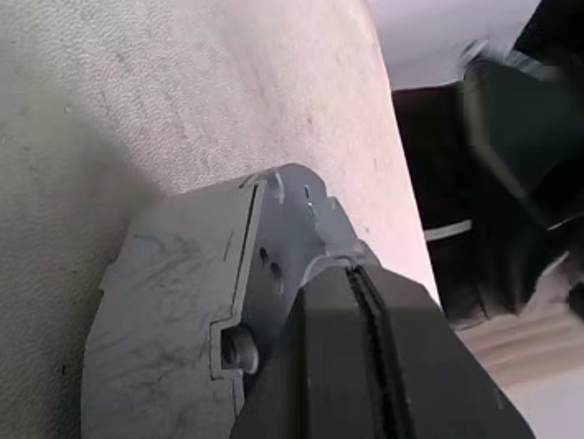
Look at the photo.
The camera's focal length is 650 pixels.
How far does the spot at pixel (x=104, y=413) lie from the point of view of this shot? About 8.8cm.
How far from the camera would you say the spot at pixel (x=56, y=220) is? 10.3cm, roughly.
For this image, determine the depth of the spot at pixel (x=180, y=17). Depth: 17.4cm.
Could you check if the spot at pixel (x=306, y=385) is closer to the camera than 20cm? yes
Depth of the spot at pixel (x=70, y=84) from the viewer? Roughly 11.7cm.
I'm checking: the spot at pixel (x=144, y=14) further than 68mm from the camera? yes
